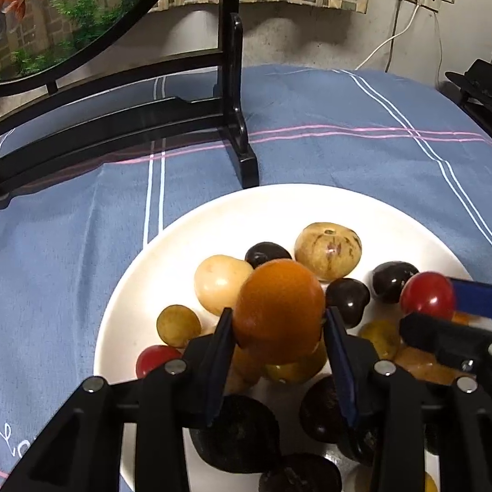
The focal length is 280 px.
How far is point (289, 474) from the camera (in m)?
0.10
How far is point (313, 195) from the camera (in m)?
0.21
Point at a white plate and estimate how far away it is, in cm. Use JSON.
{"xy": [226, 225], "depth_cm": 19.4}
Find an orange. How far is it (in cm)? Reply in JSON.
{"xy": [279, 306], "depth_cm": 9.8}
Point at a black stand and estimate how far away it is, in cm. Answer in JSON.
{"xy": [132, 126], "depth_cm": 23.4}
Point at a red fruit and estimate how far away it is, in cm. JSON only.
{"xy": [427, 294], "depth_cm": 11.6}
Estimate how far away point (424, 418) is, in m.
0.06
